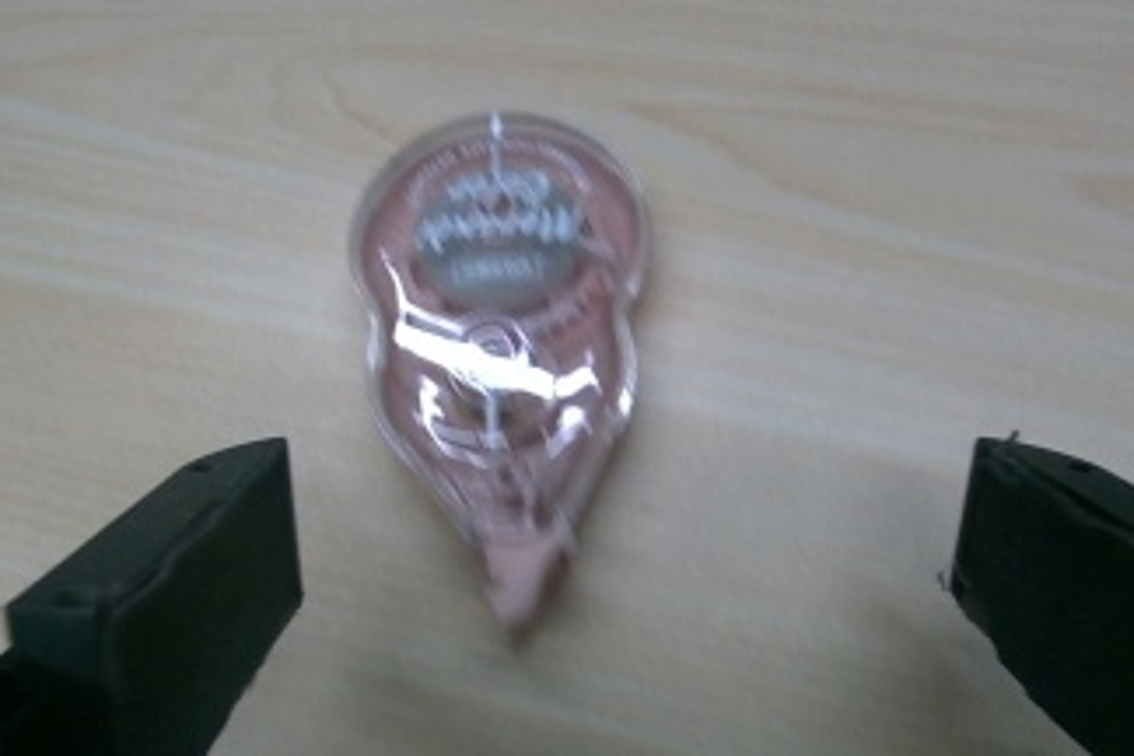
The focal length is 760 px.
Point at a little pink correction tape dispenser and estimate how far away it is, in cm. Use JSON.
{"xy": [502, 225], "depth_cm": 12.4}
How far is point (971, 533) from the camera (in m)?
0.09
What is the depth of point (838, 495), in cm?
11.6
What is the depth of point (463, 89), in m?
0.17
